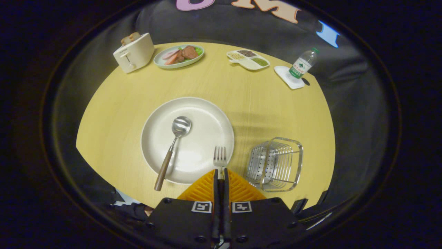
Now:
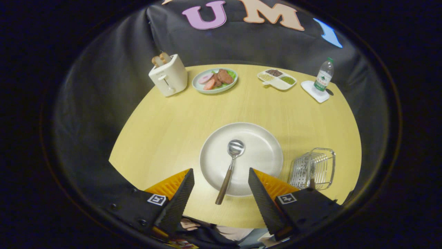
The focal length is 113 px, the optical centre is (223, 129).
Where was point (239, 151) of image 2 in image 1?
[183, 130]
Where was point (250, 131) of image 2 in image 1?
[201, 108]
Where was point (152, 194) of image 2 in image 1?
on the gripper
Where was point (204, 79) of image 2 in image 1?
[168, 55]
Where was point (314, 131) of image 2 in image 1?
[280, 117]
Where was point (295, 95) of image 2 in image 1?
[264, 77]
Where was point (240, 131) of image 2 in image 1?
[189, 107]
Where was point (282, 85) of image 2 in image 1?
[251, 66]
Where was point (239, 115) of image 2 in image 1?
[193, 90]
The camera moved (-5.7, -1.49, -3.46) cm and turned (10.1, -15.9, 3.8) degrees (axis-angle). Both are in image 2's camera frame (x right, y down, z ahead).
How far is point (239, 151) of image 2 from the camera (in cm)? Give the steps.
In image 1: (183, 130)
Lens distortion: too large to triangulate
Depth by eye ≈ 29.0 cm
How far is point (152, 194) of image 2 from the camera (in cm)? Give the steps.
In image 1: it moves with the camera, so can't triangulate
Depth by eye ≈ 6.3 cm
